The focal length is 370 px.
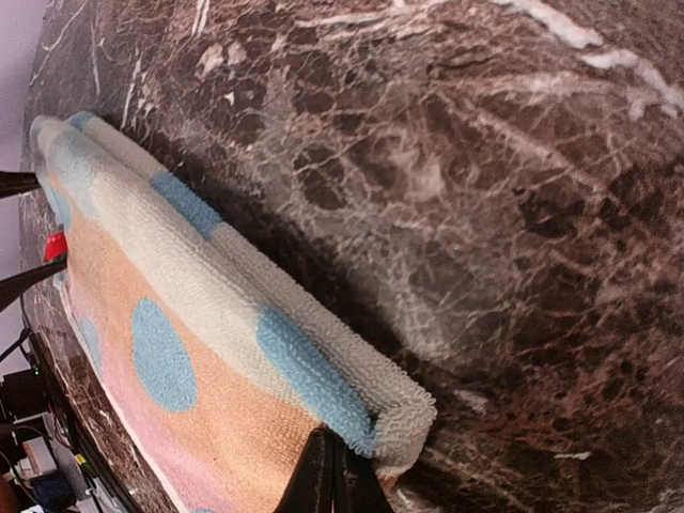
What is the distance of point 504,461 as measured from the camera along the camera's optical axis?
7.3 centimetres

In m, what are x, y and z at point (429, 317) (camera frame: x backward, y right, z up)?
(-0.081, 0.022, -0.014)

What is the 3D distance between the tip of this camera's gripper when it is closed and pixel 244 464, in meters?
0.043

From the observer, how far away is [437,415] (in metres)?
0.082

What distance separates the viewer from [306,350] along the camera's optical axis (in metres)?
0.085

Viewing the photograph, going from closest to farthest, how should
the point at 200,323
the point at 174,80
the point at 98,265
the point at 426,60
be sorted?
the point at 426,60 < the point at 200,323 < the point at 174,80 < the point at 98,265

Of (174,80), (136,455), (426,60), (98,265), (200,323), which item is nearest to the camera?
(426,60)

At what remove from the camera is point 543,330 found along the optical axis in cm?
6.7

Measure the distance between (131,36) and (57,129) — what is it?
6.6 centimetres

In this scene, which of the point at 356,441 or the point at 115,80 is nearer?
the point at 356,441

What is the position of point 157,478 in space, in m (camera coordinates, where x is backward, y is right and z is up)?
(-0.192, -0.115, -0.145)

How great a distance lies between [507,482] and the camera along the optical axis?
0.072m

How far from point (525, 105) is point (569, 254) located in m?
0.032

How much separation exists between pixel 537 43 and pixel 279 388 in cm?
10.3

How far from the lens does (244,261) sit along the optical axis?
0.101 m

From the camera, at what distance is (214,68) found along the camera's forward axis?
0.377 ft

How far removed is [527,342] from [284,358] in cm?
5.6

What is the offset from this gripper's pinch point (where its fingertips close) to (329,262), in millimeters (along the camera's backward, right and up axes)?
(-2, -1, 51)

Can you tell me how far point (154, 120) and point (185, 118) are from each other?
0.087 feet

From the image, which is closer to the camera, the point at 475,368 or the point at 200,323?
the point at 475,368

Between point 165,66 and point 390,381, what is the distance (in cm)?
15.1

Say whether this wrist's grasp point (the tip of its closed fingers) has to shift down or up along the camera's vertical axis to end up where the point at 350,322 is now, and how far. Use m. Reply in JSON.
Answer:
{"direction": "up", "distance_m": 0.035}

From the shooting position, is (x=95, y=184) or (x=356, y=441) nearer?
(x=356, y=441)

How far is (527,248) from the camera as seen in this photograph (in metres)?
0.067

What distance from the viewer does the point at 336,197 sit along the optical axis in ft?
0.303

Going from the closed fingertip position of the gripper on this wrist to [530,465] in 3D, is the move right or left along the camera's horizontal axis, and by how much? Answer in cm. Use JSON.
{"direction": "right", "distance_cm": 4.7}

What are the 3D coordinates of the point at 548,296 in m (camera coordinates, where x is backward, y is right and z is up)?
(-0.066, 0.044, -0.008)
